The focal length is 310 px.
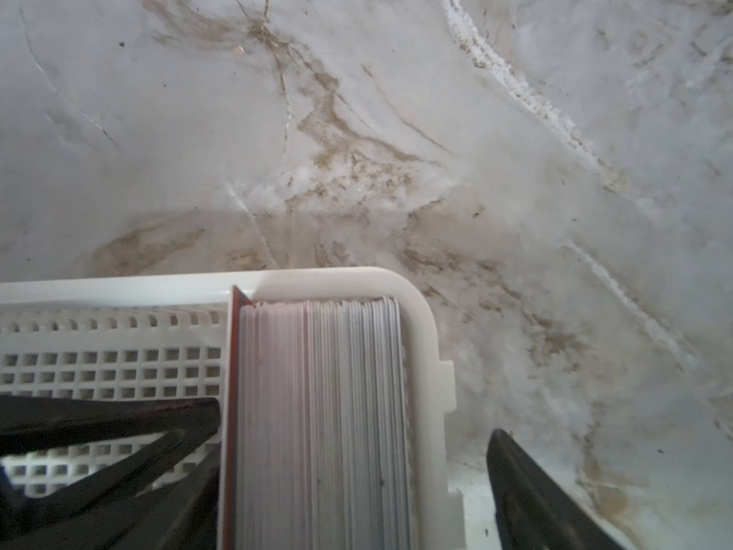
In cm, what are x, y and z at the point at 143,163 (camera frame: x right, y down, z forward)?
(-11.1, -5.2, 15.3)

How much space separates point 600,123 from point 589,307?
80 millimetres

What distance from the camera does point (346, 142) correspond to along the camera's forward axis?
148 millimetres

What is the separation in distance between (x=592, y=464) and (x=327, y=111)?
18.5 cm

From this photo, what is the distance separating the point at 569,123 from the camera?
142 mm

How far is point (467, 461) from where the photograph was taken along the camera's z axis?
12.8cm

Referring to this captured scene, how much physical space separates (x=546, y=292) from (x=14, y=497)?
191mm

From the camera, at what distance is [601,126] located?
0.141 meters

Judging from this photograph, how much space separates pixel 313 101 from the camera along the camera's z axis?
152 millimetres

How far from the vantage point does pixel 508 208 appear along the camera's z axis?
0.140 meters

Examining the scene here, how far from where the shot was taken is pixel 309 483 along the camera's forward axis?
77 millimetres

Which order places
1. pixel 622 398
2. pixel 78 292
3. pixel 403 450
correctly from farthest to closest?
pixel 622 398
pixel 78 292
pixel 403 450

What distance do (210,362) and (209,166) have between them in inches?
3.43

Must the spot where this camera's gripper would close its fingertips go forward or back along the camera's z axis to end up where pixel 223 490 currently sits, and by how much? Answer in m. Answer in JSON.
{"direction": "back", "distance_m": 0.017}

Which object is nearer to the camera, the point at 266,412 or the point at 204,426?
the point at 266,412

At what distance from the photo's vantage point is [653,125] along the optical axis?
0.459 feet

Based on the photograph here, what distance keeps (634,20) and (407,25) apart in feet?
0.354

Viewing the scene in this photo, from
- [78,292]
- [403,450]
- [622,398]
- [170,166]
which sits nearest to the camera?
[403,450]

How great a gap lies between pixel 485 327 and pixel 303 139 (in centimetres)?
11.8

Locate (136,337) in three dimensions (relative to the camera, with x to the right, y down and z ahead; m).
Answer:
(-0.105, 0.026, 0.140)

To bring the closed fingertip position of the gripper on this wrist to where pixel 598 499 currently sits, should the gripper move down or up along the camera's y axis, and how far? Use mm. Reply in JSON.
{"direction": "down", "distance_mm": 33}

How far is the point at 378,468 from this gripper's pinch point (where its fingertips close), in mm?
20

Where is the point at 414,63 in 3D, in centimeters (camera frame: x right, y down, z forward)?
(2.3, -9.7, 15.1)

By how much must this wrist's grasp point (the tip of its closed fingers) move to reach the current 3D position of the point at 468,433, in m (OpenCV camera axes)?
(0.042, 0.011, 0.034)

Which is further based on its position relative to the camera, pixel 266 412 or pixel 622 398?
pixel 622 398

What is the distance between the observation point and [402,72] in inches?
5.93

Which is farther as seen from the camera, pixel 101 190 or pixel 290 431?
pixel 101 190
